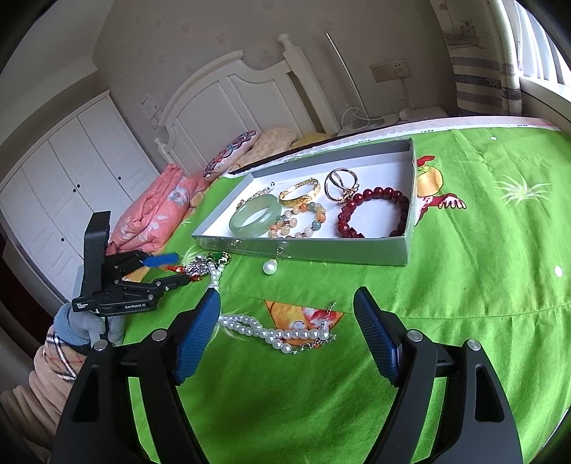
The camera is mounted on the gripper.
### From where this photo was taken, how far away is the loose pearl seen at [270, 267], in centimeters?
21.2

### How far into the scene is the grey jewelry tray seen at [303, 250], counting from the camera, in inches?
7.7

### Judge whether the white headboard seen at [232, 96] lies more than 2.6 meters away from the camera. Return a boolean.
False

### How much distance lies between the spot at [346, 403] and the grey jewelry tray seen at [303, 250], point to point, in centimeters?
13.1

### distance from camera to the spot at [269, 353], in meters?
0.151

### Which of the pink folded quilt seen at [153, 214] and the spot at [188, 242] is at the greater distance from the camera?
pink folded quilt seen at [153, 214]

